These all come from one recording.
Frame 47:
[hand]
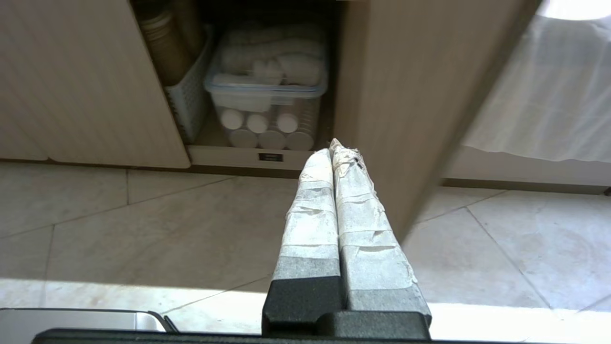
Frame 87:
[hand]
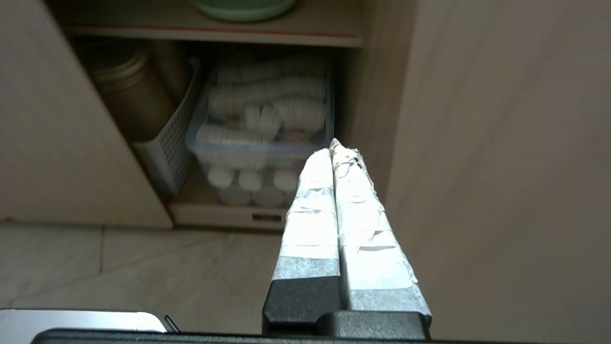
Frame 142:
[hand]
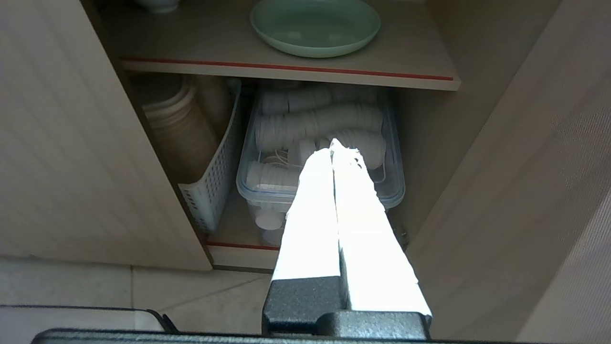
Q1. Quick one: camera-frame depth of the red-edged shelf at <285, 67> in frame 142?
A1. 17.0 inches

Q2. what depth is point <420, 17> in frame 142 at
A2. 21.3 inches

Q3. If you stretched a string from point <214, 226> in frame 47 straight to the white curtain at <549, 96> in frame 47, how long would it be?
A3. 34.0 inches

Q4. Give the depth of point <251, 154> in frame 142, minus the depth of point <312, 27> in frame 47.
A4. -14.2 inches

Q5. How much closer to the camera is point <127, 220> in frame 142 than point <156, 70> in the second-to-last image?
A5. 5.8 inches

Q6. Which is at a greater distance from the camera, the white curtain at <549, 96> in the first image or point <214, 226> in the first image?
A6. point <214, 226> in the first image

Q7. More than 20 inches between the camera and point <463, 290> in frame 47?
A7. yes

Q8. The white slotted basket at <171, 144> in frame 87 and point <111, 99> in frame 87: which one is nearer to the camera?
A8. point <111, 99> in frame 87

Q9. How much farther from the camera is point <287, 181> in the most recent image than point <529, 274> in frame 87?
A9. 16.0 inches

